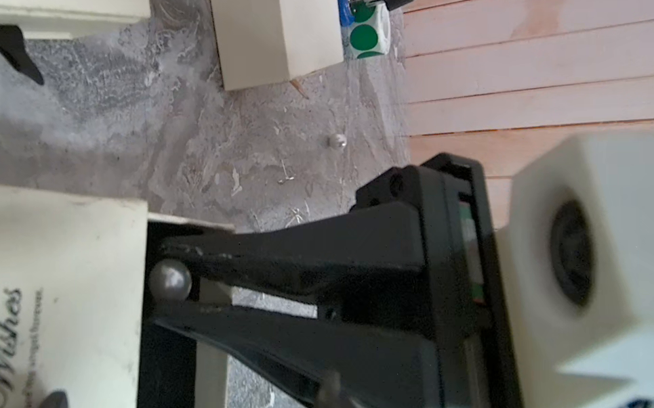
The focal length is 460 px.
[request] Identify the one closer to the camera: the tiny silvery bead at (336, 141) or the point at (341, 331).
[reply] Pretty sure it's the point at (341, 331).
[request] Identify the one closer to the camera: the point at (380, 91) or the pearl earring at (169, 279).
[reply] Pretty sure it's the pearl earring at (169, 279).
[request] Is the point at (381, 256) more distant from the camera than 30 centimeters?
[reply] no
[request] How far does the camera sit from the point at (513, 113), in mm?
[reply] Somewhere near 748 millimeters.
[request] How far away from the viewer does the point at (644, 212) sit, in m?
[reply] 0.082 meters from the camera.
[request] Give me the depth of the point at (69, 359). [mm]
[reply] 90 millimeters.
